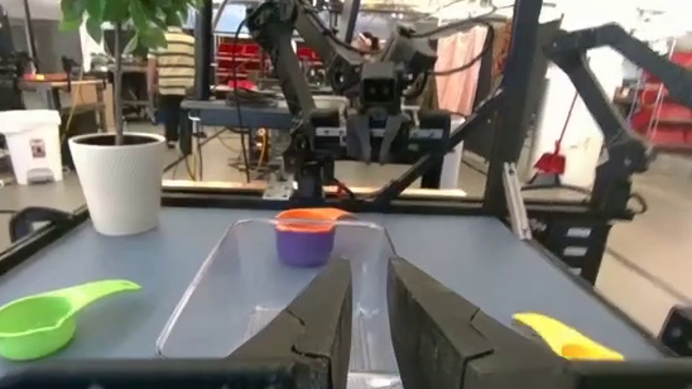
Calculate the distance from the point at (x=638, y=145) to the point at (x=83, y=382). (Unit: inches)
36.8 in.
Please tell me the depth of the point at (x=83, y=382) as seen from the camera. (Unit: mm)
34 mm.
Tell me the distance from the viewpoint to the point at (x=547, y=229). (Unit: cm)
81.2 cm.
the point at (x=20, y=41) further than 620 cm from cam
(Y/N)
N.
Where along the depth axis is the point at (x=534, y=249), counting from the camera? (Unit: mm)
656 mm.
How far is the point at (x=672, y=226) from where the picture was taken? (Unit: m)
3.501 m.
